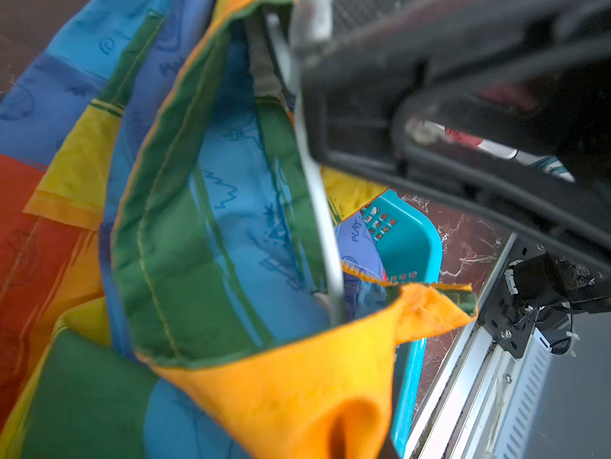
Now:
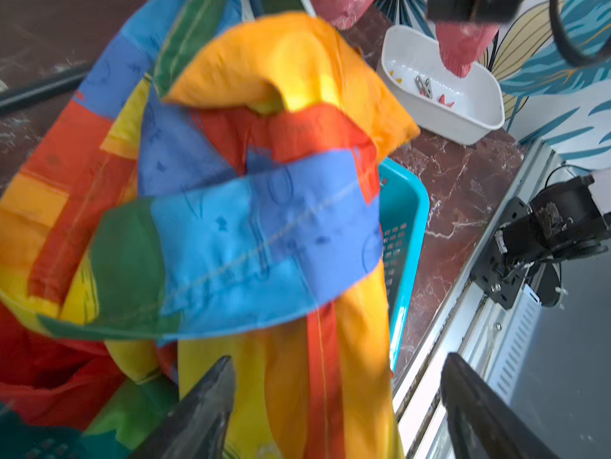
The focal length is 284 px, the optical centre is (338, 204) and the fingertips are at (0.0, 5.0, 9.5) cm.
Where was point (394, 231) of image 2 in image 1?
[402, 278]
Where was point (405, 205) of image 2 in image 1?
[414, 248]
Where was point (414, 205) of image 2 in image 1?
[425, 253]
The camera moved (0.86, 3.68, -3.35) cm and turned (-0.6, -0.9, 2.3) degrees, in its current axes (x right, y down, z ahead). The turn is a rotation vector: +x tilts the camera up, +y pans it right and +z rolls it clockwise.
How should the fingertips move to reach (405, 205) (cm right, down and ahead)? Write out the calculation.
Same point in image 1: (414, 248)
Lens distortion: small
With the camera's turn undone = (414, 248) rotated by (0.6, 0.9, -2.3) degrees = (420, 242)
Disparity in y = 242 - 205 = 37 px
Pixels from centre = 242 - 204 = 38 px
Depth = (focal length * move down - pixels from centre * move ahead) / disparity = (284 * 3.68 - 38 * (-3.35)) / 37 = (1045.12 - (-127.3)) / 37 = 1172.42 / 37 = 31.7 cm
Right of the camera = (x - centre x) * depth / focal length = (405 - 338) * 31.7 / 284 = 7.5 cm
Down from the camera = (y - centre y) * depth / focal length = (205 - 204) * 31.7 / 284 = 0.1 cm
From the fingertips = (right, down, depth) - fingertips = (7.5, 0.1, 31.7) - (0.0, 5.0, 9.5) = (7.5, -4.9, 22.2) cm
If I closed now, would that point be between the fingertips? no
